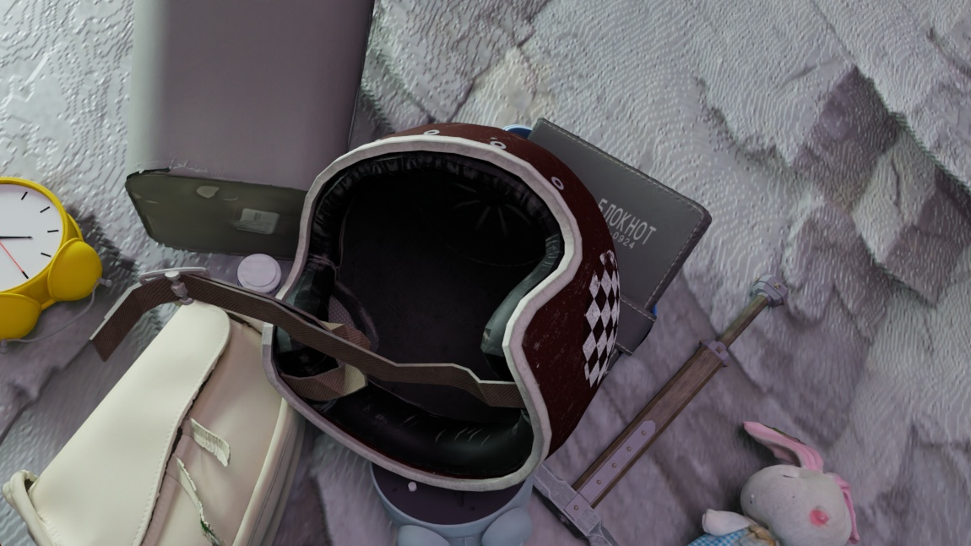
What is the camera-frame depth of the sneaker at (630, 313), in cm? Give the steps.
Edge pixels: (514, 124), (632, 354)
Physical size across the view ~ 22.7 cm
Size in pixels = sqrt((632 - 514)**2 + (354 - 124)**2) = 259 px
Focal length ~ 770 px
Depth = focal length * physical size / size in pixels = 770 * 22.7 / 259 = 67.5 cm
